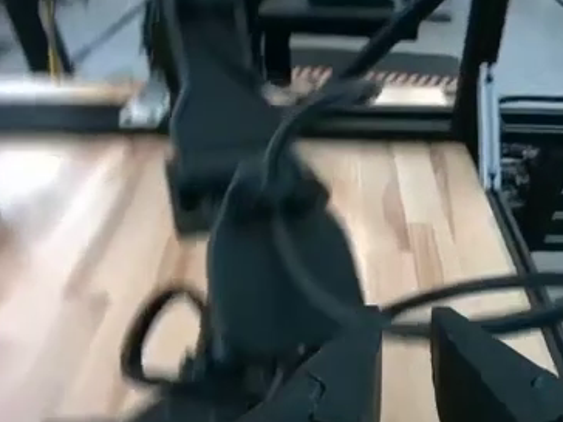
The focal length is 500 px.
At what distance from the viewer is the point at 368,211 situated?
1.709 ft

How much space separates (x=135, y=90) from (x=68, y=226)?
291mm

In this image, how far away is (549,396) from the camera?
6.0 centimetres

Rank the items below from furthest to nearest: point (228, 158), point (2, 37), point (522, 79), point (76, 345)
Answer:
point (2, 37)
point (522, 79)
point (76, 345)
point (228, 158)

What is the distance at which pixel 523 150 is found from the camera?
621 mm

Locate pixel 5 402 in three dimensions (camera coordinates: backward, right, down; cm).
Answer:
(-36.6, -18.6, 13.1)

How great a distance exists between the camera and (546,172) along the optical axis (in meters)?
0.624

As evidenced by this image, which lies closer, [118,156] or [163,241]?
[163,241]

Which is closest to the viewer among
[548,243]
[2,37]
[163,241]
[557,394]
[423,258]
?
[557,394]

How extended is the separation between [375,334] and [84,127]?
0.654m

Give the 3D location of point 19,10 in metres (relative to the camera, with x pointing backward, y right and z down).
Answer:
(-1.812, -0.838, -0.650)

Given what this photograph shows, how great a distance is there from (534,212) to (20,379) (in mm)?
614

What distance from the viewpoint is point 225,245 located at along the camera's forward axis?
21.6 centimetres

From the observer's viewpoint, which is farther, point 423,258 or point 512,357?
point 423,258

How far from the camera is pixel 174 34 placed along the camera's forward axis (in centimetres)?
30.1

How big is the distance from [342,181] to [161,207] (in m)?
0.196

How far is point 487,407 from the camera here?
66 millimetres

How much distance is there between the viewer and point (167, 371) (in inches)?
14.77

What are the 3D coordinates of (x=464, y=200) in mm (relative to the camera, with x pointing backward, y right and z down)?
(-528, 201, -12)

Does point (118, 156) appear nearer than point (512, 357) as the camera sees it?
No

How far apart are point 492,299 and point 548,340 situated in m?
0.057

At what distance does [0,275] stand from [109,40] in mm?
3159

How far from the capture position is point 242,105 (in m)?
0.294
